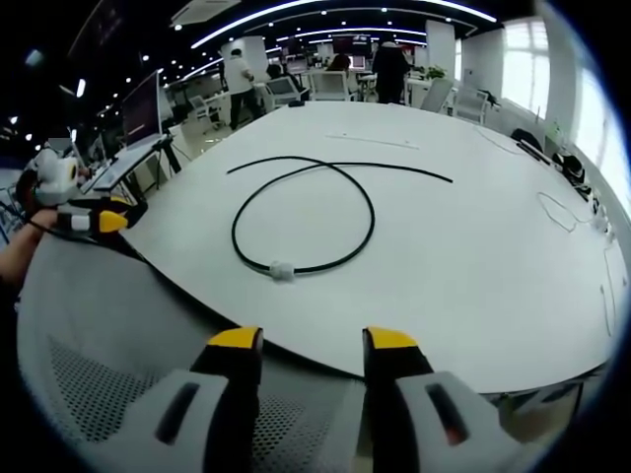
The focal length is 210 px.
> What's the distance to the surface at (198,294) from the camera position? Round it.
Somewhere near 0.27 m.
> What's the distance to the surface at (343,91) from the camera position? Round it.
Somewhere near 2.03 m.
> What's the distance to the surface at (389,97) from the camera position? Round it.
Somewhere near 2.01 m.
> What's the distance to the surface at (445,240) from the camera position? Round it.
Somewhere near 0.28 m.
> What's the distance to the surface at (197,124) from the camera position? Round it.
Somewhere near 3.92 m.
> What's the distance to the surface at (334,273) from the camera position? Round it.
Somewhere near 0.27 m.
